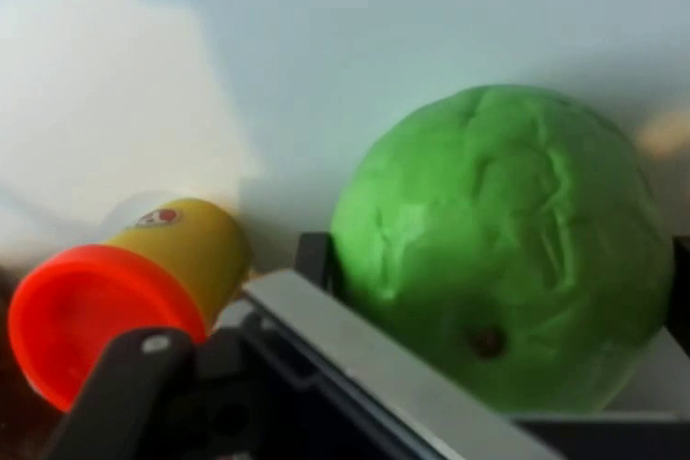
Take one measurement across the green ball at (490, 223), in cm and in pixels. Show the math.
Real size ≈ 7.1 cm
Edge pixels: (374, 143), (654, 336)
Apparent size = √((654 - 374)² + (336 - 143)²) = 340 px
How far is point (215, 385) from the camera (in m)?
0.107
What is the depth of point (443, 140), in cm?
14.0
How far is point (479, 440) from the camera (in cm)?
7.7
